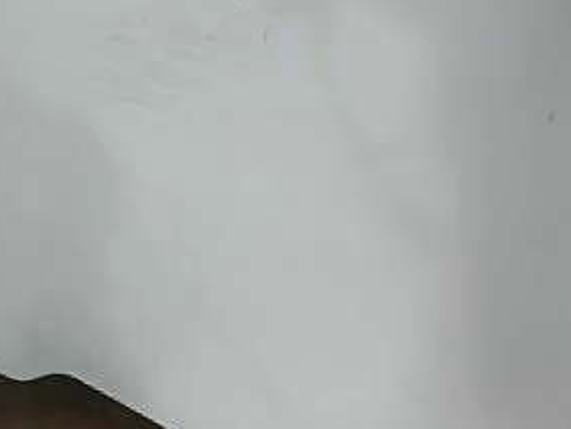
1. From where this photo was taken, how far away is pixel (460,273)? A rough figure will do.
35 cm
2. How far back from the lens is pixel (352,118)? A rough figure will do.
37 cm
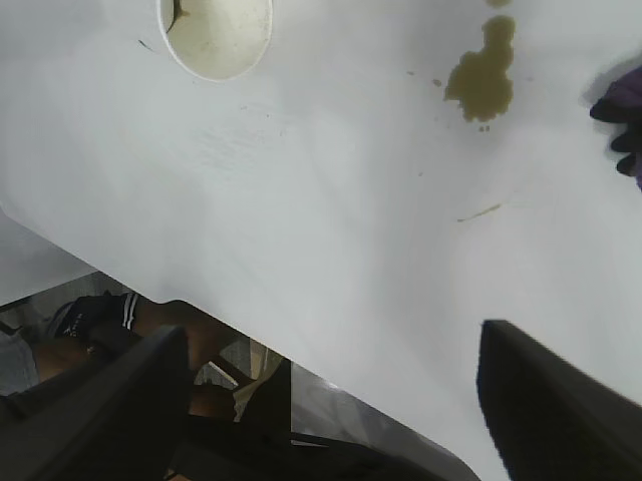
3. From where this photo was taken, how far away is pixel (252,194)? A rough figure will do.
41 cm
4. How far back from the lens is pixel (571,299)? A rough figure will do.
29 cm
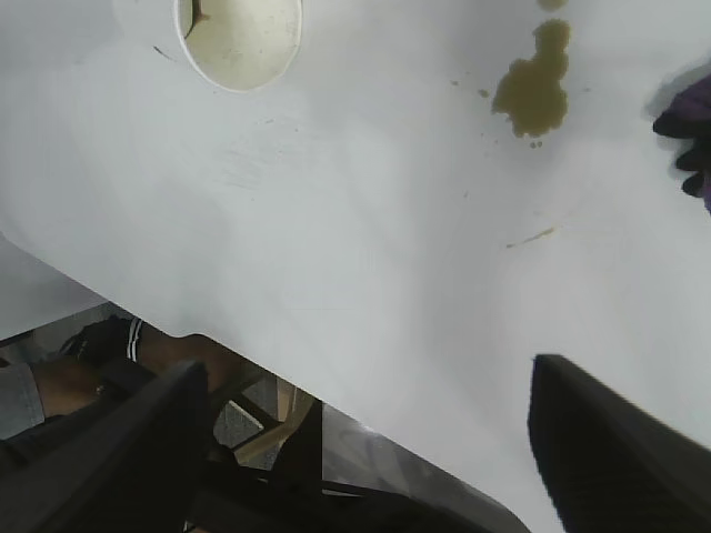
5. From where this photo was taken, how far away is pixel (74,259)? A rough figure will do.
61 cm
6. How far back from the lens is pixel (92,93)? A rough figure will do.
51 cm
